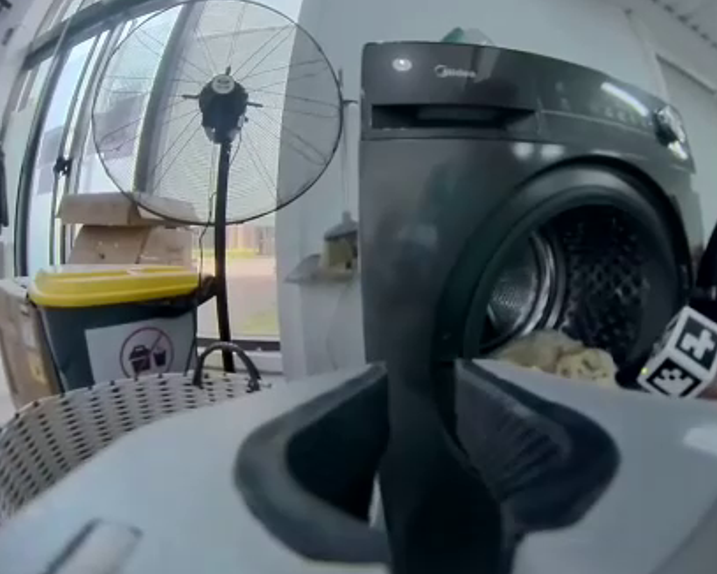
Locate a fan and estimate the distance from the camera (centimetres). (217, 113), 68 cm
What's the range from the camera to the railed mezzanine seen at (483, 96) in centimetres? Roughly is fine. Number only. No railed mezzanine in this image
